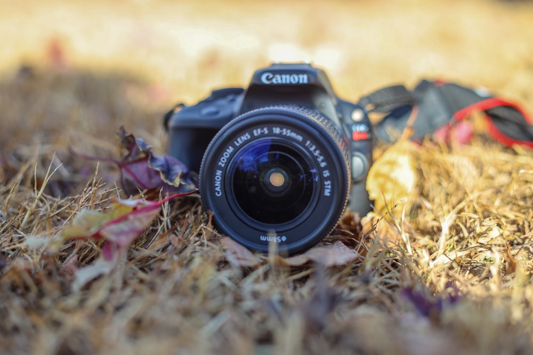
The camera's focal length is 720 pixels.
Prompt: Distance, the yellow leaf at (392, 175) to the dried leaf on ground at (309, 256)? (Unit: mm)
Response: They're about 102 millimetres apart.

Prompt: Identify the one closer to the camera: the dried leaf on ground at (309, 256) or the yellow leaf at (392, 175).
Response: It looks like the dried leaf on ground is nearer.

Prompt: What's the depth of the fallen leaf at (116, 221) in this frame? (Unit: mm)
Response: 338 millimetres from the camera.

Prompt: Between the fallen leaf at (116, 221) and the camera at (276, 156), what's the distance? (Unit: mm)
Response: I get 89 millimetres.

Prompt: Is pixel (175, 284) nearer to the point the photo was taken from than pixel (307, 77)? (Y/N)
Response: Y

